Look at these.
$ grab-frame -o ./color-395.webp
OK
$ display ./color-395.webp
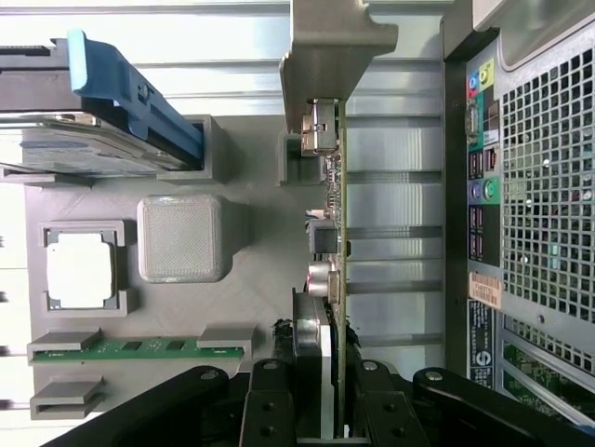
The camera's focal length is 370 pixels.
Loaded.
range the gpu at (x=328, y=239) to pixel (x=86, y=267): 18.8 cm.
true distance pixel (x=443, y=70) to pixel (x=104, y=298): 27.4 cm.
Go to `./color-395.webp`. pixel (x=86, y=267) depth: 23.9 cm.
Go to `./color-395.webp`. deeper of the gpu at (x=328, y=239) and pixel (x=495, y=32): Pixel (x=495, y=32).
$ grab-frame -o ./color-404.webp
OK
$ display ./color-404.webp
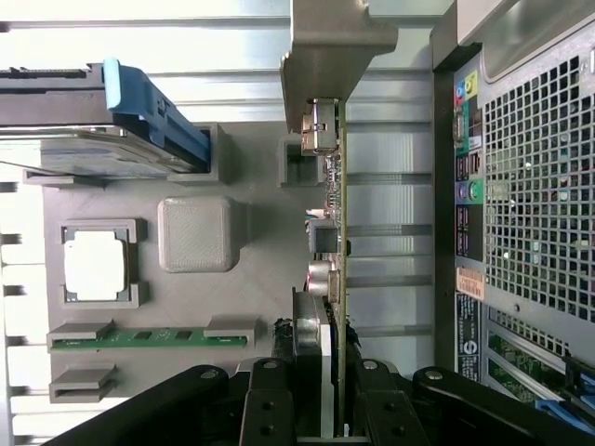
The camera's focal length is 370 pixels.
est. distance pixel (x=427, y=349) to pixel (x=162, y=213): 23.8 cm.
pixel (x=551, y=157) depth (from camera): 16.8 cm.
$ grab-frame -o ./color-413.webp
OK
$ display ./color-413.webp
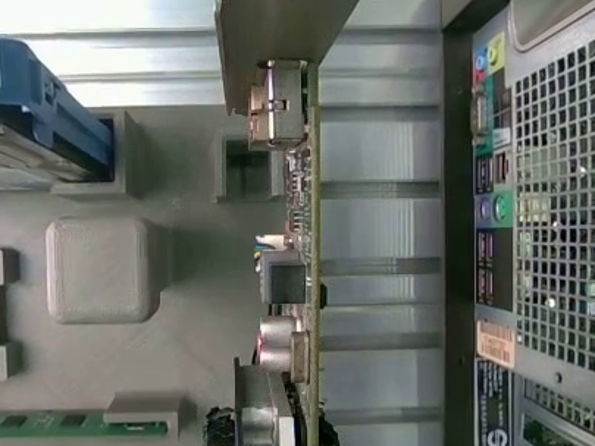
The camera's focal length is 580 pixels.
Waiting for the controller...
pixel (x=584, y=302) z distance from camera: 21.0 cm.
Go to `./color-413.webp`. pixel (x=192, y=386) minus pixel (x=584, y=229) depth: 8.0 cm.
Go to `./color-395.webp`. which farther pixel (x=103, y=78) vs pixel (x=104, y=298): Pixel (x=104, y=298).
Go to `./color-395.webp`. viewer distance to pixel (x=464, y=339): 25.2 cm.
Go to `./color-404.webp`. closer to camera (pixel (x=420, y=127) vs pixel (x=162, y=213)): Pixel (x=162, y=213).
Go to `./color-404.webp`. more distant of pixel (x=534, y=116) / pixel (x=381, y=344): Pixel (x=381, y=344).
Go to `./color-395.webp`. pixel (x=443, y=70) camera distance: 24.7 cm.
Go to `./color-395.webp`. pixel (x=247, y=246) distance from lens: 25.7 cm.
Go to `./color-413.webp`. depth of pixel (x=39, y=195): 28.1 cm.
